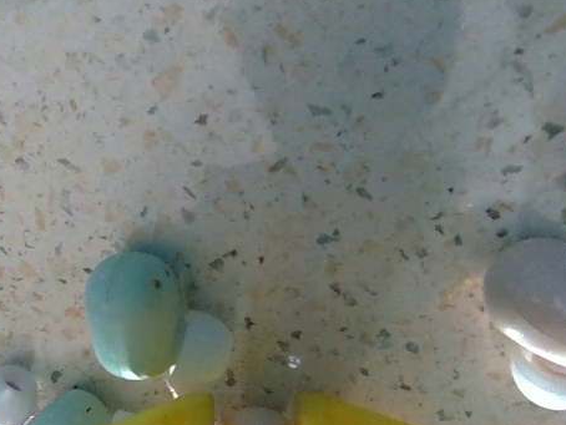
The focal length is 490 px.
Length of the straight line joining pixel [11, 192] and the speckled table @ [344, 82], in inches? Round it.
Approximately 2 in.
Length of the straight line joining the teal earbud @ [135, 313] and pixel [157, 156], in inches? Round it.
Approximately 1 in.
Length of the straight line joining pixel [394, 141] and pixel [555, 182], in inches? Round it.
Approximately 1 in.
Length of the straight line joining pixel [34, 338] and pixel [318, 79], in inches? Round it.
Approximately 3 in.
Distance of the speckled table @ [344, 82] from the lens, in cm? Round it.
About 7 cm.
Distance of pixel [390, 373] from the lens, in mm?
The depth is 86 mm.
